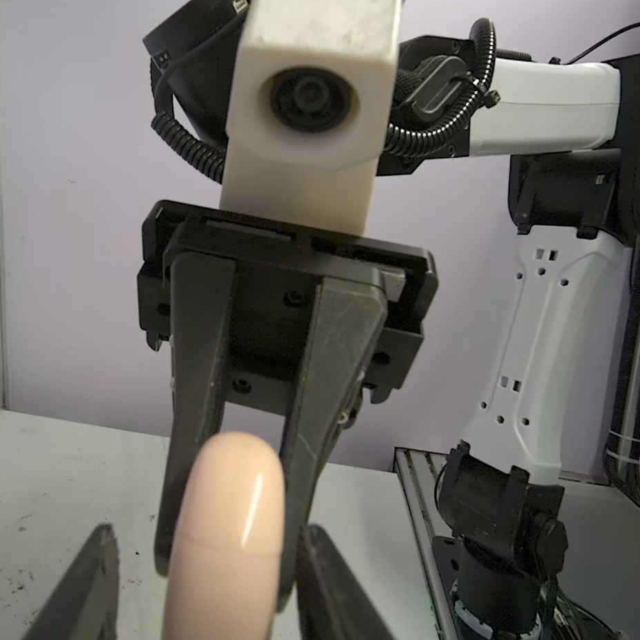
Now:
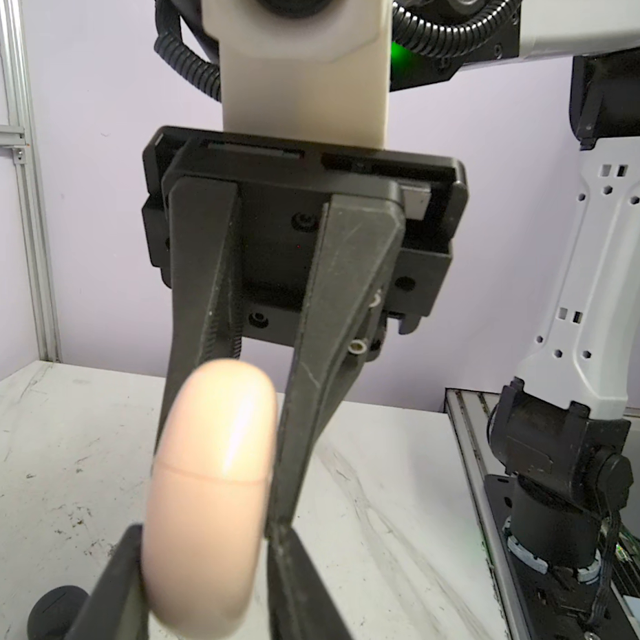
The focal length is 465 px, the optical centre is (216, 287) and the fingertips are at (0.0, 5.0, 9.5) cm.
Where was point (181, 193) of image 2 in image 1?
[182, 267]
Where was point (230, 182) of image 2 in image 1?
[229, 259]
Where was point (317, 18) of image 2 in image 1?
[325, 134]
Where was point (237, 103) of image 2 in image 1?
[238, 188]
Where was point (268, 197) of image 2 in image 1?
[262, 274]
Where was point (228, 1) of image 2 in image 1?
[252, 115]
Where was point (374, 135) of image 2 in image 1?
[357, 225]
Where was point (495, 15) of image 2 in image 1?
[452, 124]
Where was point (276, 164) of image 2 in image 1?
[270, 244]
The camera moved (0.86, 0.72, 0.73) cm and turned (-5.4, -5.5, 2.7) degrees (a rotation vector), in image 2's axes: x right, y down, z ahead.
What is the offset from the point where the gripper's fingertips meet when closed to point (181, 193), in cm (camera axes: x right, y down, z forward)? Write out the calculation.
In image 1: (182, 267)
Lens distortion: small, but non-square pixels can throw off triangulation
Depth by eye ≈ 14.0 cm
Right of the camera = (x − centre x) × depth / focal length = (181 − 216) × 14.0 / 465 = -1.1 cm
Down from the camera = (y − centre y) × depth / focal length = (193 − 287) × 14.0 / 465 = -2.8 cm
From the fingertips = (right, down, depth) − fingertips = (-1.1, -2.8, 14.0) − (0.0, 5.0, 9.5) = (-1.1, -7.8, 4.5) cm
Between the fingers? no
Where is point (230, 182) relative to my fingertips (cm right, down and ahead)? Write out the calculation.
In image 1: (229, 259)
Lens distortion: small, but non-square pixels can throw off triangulation
Depth by eye ≈ 13.9 cm
Right of the camera ≈ 0.4 cm
Down from the camera ≈ -2.9 cm
From the fingertips = (right, down, depth) − fingertips = (0.4, -2.9, 13.9) − (0.0, 5.0, 9.5) = (0.4, -7.9, 4.4) cm
Between the fingers? no
